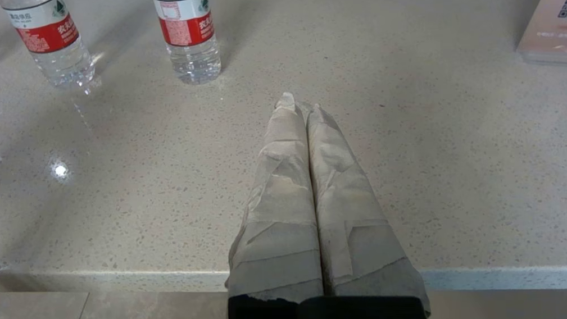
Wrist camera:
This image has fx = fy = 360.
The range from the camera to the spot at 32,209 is 34.3 centimeters.
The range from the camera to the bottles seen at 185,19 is 40.4 centimeters.
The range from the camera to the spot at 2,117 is 44.0 centimeters.
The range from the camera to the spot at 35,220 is 33.4 centimeters.
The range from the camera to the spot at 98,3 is 65.9 centimeters.
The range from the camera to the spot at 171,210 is 33.9 centimeters.
